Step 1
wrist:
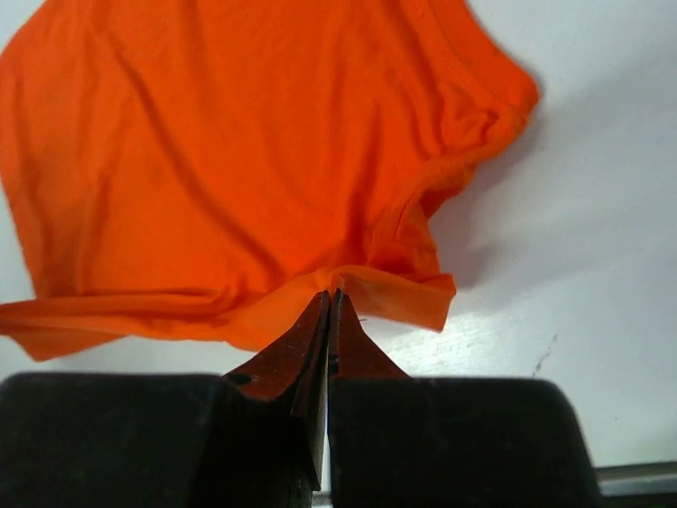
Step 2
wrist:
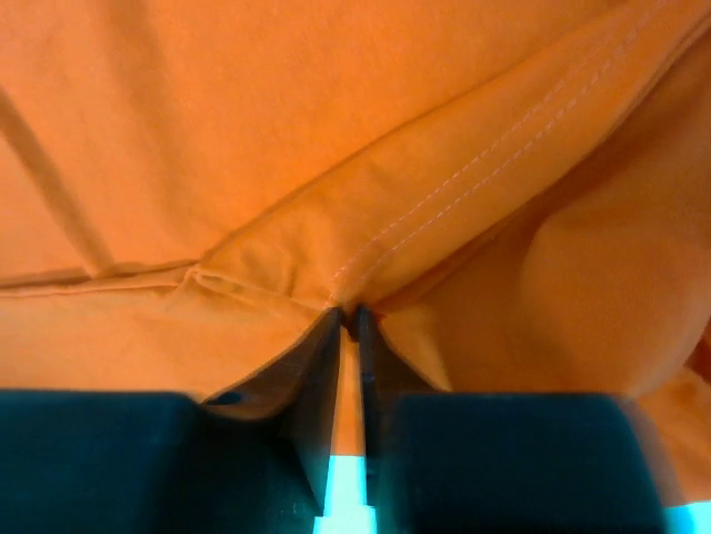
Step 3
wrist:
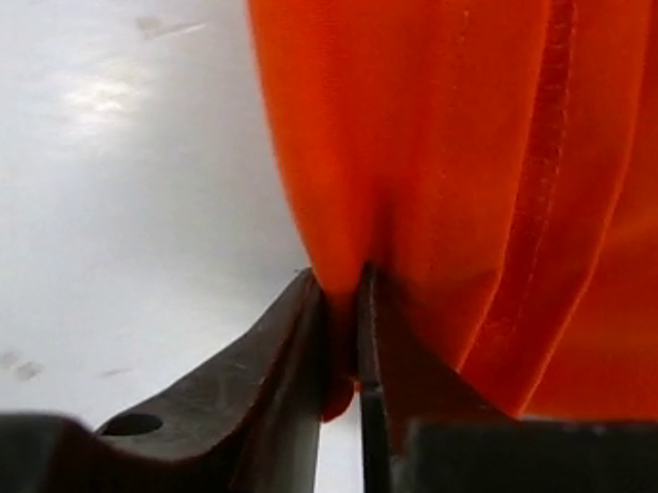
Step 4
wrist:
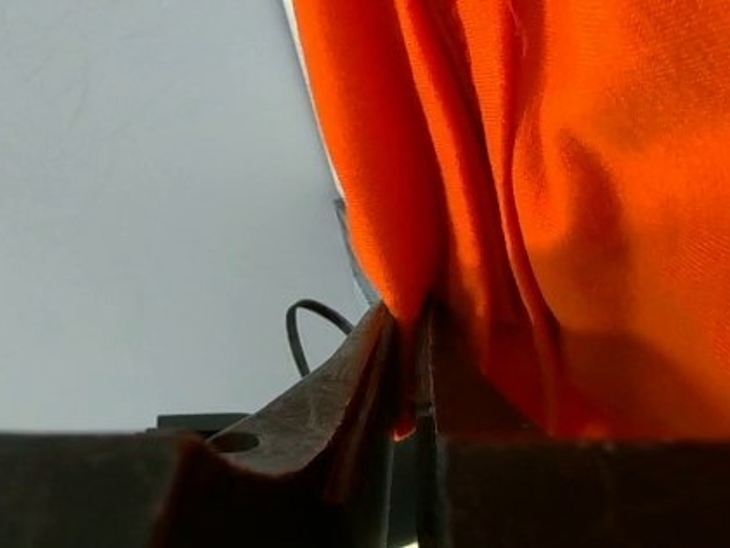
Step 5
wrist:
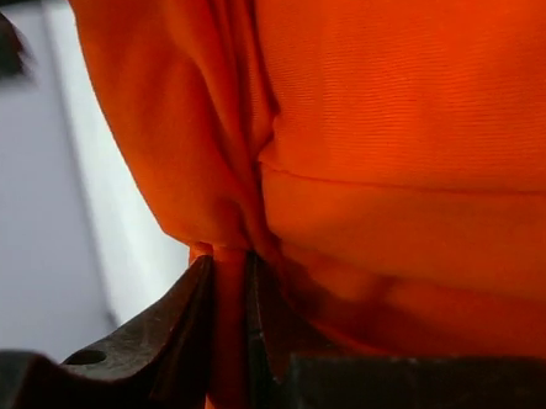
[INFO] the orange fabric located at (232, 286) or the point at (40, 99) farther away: point at (40, 99)
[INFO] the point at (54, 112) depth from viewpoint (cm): 53.4
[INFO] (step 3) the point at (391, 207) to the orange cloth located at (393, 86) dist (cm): 2.2
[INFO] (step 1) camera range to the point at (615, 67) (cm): 22.3
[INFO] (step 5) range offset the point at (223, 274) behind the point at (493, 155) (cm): 5.8
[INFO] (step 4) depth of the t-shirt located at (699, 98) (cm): 7.7
